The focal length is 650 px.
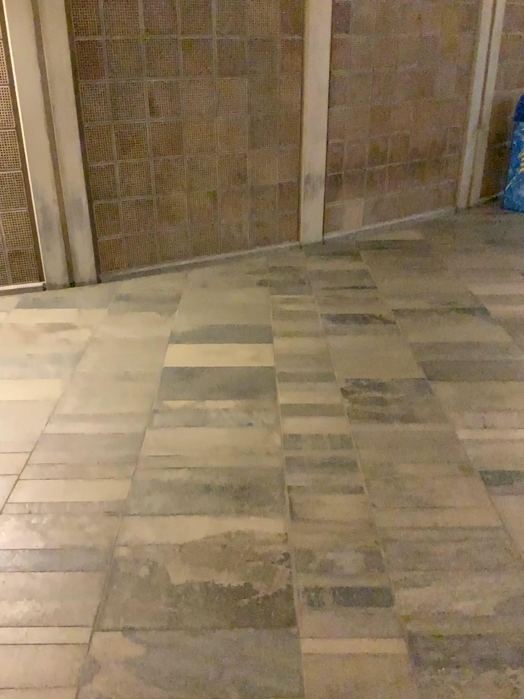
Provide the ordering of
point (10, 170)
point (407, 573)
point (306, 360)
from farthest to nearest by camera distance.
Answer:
point (10, 170)
point (306, 360)
point (407, 573)

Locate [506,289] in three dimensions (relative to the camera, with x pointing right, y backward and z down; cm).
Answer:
(163, -437, -40)

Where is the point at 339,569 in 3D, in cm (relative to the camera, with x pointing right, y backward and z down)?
(25, -214, 71)

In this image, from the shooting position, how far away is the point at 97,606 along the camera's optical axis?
2004 mm

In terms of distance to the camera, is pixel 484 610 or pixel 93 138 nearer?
pixel 484 610

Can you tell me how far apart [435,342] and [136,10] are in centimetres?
277

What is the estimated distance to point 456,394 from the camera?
3.15 meters

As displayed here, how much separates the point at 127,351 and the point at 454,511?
6.51 ft

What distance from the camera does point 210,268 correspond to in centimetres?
483

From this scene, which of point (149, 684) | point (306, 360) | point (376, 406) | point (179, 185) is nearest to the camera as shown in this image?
point (149, 684)

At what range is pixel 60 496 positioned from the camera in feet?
8.15

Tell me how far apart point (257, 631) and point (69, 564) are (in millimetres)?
678

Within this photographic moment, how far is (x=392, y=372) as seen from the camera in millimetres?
3363

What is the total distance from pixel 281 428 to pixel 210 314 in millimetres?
1366

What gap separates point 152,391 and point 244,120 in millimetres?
2442

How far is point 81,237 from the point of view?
4.44 m

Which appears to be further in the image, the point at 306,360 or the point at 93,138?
the point at 93,138

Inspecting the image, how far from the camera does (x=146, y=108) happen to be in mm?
4331

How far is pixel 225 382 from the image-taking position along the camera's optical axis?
10.8 feet

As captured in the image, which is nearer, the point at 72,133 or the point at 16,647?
the point at 16,647

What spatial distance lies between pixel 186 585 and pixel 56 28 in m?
3.36

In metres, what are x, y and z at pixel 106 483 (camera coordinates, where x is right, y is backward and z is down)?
(-0.61, -2.55, 0.52)

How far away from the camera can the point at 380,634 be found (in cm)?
192
